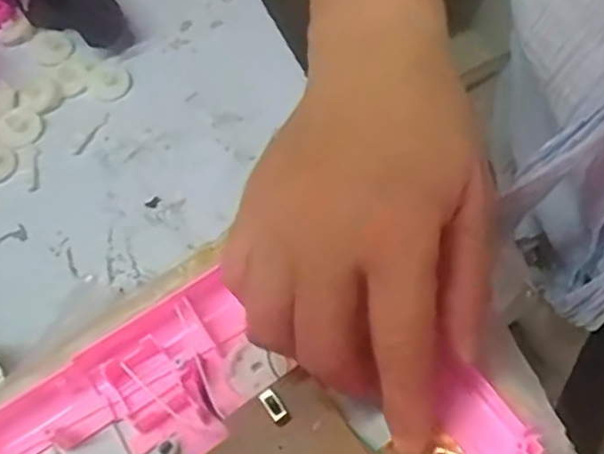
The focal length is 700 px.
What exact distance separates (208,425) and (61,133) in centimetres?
20.0

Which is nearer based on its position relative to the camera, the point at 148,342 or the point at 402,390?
the point at 402,390

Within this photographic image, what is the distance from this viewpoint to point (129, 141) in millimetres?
393

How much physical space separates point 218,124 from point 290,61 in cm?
5.7

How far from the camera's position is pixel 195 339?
0.967 ft

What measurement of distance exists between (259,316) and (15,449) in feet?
0.343

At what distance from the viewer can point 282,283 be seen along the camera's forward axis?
0.244 meters

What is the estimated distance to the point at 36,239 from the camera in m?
0.370

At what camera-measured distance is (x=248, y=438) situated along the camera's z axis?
264 millimetres

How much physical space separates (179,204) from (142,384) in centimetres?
10.8

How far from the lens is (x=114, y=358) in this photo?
28.9 centimetres

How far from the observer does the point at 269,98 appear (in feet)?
1.309

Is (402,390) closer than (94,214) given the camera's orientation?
Yes

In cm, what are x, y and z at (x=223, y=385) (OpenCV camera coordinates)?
(-2.9, 6.0, 28.5)

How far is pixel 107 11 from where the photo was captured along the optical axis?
430 millimetres

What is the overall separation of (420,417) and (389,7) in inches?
6.08

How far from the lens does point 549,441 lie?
248mm

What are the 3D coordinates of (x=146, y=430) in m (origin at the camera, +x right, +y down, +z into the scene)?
(-0.057, 0.075, 0.282)

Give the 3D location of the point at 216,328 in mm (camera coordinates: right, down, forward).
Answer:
(-33, 40, 295)

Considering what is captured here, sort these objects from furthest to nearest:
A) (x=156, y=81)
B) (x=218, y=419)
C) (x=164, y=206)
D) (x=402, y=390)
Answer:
(x=156, y=81) → (x=164, y=206) → (x=218, y=419) → (x=402, y=390)

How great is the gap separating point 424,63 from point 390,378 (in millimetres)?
111

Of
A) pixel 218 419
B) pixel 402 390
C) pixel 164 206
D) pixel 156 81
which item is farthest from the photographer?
pixel 156 81

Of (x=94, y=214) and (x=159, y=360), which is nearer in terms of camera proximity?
(x=159, y=360)
